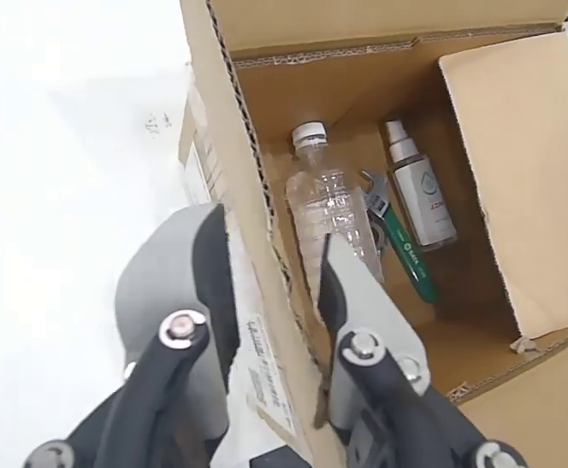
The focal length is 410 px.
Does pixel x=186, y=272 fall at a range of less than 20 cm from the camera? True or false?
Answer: True
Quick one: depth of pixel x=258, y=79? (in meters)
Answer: 0.268 m
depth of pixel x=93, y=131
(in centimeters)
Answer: 35.8 cm
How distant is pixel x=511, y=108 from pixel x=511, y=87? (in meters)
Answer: 0.017 m
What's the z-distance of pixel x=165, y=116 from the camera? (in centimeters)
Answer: 38.1 cm
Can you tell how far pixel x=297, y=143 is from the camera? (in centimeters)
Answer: 37.8 cm
